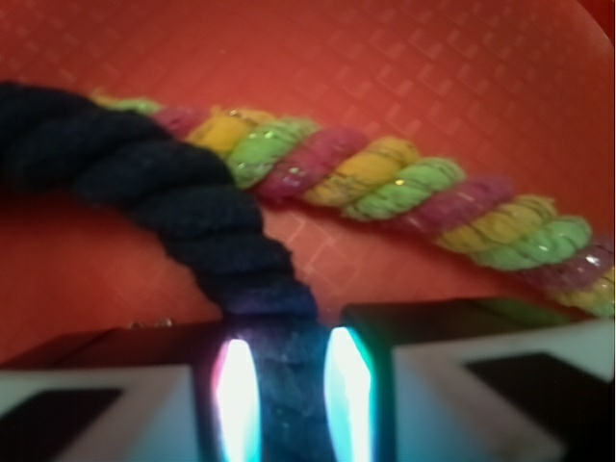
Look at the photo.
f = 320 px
From where the picture was taken, point column 278, row 95 is about 3.4 in away.
In this image, the depth of point column 166, row 89 is roughly 3.3 in.
The range from the camera to point column 257, row 43 is 3.4 in.
The camera sees point column 119, row 302 at a depth of 3.1 in.
